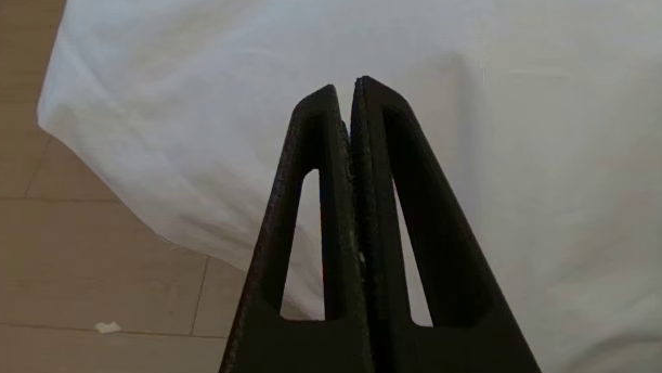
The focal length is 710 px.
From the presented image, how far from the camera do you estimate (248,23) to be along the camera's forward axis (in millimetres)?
306

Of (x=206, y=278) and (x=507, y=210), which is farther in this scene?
(x=206, y=278)

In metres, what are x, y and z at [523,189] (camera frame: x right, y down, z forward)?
(0.075, 0.000, 0.285)

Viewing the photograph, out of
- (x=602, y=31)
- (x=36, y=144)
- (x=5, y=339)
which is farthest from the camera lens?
(x=36, y=144)

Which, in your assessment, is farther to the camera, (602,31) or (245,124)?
(245,124)

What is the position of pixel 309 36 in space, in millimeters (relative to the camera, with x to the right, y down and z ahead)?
(-9, -64, 295)

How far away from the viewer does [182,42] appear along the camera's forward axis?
1.061 feet

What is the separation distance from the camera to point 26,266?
3.009ft

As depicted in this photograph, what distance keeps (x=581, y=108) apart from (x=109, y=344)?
2.337 ft

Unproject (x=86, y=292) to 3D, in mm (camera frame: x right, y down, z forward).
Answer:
(-311, 133, 888)

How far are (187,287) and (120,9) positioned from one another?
0.59m

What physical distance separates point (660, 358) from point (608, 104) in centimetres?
13.1

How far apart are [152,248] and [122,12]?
621 mm

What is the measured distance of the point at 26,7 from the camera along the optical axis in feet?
4.10

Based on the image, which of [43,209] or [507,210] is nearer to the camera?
[507,210]

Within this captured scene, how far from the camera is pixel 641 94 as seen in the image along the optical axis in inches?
10.17

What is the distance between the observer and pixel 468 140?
280mm

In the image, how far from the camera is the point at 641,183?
0.904 ft

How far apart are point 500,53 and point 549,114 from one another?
0.03 meters

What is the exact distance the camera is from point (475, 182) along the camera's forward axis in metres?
0.29

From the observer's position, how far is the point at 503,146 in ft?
0.91

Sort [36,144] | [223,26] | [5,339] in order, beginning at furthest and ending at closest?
[36,144], [5,339], [223,26]

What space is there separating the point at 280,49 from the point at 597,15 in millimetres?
127
